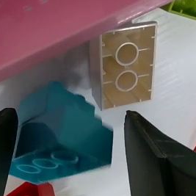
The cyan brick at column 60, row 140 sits 0.13 metres from the camera.
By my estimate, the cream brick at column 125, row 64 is 0.15 metres from the camera.
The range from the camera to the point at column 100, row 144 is 0.14 metres.
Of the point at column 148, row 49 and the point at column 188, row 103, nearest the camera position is the point at column 148, row 49.
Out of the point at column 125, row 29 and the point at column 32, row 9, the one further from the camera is the point at column 125, row 29.
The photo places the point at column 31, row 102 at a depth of 0.16 metres.
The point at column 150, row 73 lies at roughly 0.16 metres from the camera.
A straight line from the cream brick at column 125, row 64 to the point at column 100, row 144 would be 0.04 metres long.
